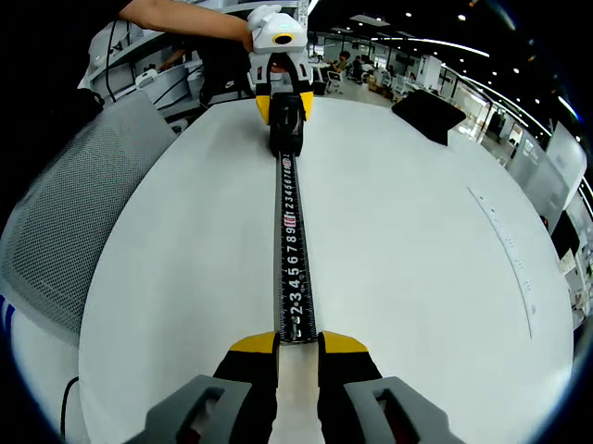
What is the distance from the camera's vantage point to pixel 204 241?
0.170m

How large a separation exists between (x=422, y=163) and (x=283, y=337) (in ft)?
1.092

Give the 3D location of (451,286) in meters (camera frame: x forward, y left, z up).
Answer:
(0.149, -0.153, -0.050)

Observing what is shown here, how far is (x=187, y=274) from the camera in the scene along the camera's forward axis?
0.491 ft

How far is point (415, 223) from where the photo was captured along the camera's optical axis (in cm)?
19.3

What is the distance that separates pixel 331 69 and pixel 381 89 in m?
1.257

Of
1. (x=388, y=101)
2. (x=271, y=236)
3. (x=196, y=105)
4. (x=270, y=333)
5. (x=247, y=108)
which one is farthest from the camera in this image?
(x=388, y=101)

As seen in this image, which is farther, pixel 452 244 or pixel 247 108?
pixel 247 108

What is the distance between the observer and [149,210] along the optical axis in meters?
0.193

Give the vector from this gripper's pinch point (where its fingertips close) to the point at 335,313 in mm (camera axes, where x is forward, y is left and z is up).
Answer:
(13, -24, 4)

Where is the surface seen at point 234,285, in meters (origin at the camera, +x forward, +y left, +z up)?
(0.148, 0.051, -0.039)

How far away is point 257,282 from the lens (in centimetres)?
15.0

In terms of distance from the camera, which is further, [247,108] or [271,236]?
[247,108]

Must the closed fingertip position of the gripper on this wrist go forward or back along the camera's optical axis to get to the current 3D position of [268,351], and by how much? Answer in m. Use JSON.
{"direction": "back", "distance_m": 0.045}

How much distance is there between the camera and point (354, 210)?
0.199 metres

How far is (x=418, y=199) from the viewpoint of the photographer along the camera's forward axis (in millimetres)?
216

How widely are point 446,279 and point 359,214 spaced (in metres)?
0.116

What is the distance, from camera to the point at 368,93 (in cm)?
334.3

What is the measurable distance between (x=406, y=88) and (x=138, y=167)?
15.337ft

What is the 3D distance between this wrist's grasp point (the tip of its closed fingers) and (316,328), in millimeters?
11

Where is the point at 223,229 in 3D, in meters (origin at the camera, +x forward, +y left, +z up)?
(0.179, 0.072, 0.006)

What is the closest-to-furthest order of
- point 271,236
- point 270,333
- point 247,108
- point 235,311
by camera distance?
point 270,333, point 235,311, point 271,236, point 247,108

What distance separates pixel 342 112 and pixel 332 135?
15.9 cm

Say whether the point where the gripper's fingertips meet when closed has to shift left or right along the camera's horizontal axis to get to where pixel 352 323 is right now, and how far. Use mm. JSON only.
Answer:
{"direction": "right", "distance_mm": 36}

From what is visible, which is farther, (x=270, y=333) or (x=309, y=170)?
(x=309, y=170)

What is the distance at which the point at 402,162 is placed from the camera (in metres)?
0.266

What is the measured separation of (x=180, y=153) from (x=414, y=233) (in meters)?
0.372
